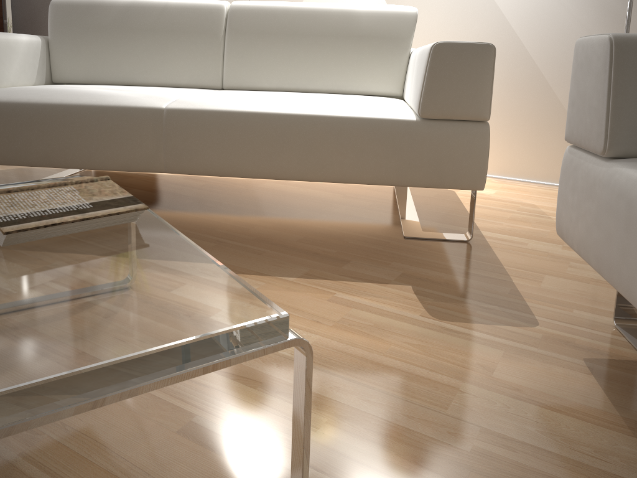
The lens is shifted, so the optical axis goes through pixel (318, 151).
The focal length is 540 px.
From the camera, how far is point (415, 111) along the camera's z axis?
4.85 feet

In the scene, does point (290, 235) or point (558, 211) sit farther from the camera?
point (290, 235)

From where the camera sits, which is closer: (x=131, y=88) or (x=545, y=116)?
(x=131, y=88)

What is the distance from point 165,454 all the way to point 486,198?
1.70 meters

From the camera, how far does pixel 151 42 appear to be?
210 cm

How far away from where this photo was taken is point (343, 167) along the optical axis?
1.47 meters

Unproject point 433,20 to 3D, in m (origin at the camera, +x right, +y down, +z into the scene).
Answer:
(0.56, -0.63, 2.63)

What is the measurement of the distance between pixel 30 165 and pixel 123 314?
1.19 m

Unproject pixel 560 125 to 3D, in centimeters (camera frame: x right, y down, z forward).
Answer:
(107, -12, 240)

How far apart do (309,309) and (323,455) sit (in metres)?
0.43

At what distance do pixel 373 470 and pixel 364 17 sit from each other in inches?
64.4

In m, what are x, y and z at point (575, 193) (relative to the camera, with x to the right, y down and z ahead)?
(0.46, 0.07, 0.99)

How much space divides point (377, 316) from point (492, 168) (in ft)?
5.35

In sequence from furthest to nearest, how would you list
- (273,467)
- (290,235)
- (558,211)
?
(290,235), (558,211), (273,467)

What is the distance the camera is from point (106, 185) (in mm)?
914

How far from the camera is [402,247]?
1.55 meters

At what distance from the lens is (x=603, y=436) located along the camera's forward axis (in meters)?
0.78

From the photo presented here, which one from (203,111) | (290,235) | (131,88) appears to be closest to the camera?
(203,111)

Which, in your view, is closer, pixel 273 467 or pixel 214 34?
pixel 273 467

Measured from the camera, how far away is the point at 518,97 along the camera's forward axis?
2.48m

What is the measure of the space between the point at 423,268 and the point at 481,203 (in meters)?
0.78

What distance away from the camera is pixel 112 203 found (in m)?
0.84

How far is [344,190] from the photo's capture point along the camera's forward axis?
7.30 ft
